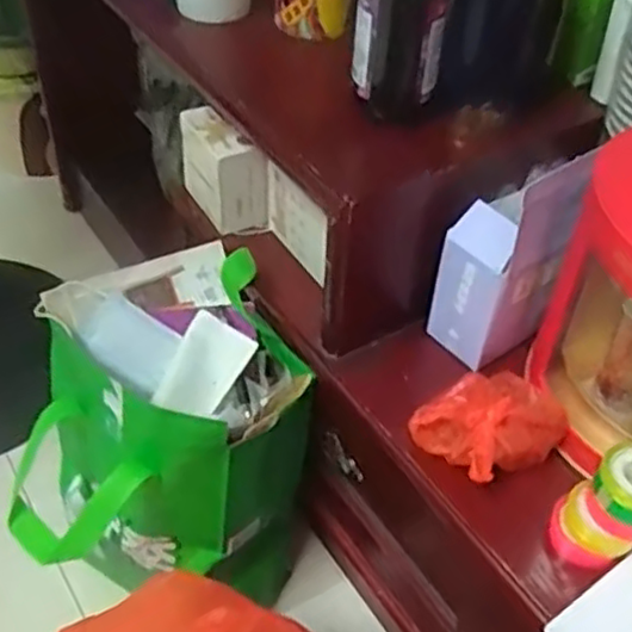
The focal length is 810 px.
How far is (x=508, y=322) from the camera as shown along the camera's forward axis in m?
0.690

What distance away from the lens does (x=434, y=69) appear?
0.659m

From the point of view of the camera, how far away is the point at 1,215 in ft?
5.227

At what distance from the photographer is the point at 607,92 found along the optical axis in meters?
0.717

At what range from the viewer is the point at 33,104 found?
1322 millimetres

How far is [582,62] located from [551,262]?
209 mm

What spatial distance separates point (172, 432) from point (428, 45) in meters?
0.367

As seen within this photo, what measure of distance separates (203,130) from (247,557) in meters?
0.433

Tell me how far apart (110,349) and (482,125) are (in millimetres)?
389

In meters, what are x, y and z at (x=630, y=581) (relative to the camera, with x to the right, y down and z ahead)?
(0.224, 0.190, 0.561)

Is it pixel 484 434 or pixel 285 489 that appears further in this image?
pixel 285 489

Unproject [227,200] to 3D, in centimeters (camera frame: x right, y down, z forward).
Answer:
(-8.7, -11.4, 80.9)

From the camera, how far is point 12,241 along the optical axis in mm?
1645

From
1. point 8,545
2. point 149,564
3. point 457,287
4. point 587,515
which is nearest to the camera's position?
point 587,515

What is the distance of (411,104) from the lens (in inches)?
26.72

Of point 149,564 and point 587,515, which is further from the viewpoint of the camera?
point 149,564

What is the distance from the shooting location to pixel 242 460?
2.431ft

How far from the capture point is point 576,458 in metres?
0.654

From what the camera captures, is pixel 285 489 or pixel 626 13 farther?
pixel 285 489

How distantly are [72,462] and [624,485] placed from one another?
0.525m

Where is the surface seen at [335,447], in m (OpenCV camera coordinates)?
(0.020, 0.132, 0.810)

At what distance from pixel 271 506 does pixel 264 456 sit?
5.1 cm

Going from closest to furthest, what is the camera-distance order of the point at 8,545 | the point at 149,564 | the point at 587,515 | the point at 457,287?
the point at 587,515 < the point at 457,287 < the point at 149,564 < the point at 8,545
